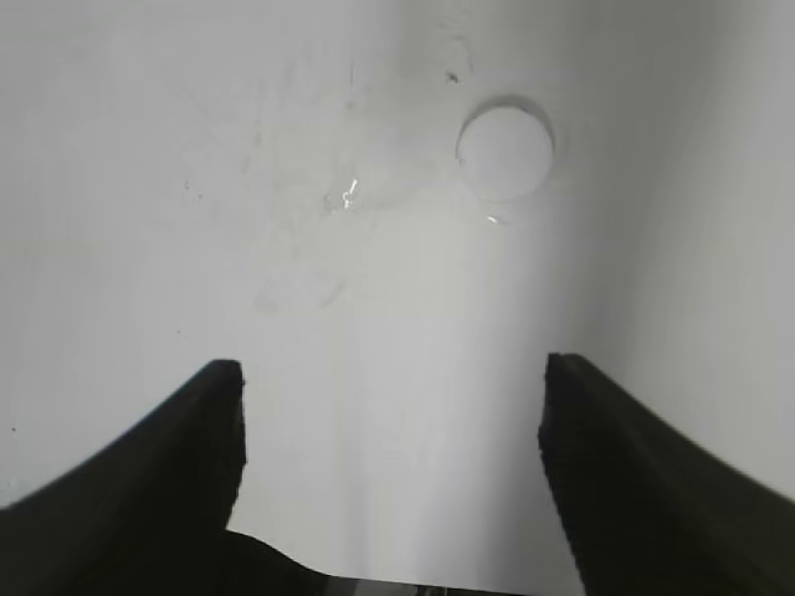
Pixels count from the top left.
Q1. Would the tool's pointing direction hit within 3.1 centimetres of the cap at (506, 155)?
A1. no

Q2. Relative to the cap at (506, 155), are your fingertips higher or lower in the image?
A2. In the image, the fingertips appear lower than the cap at (506, 155).

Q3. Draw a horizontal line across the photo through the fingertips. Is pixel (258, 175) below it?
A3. No.

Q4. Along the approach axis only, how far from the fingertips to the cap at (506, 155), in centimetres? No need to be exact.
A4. The cap at (506, 155) is 15 centimetres ahead.

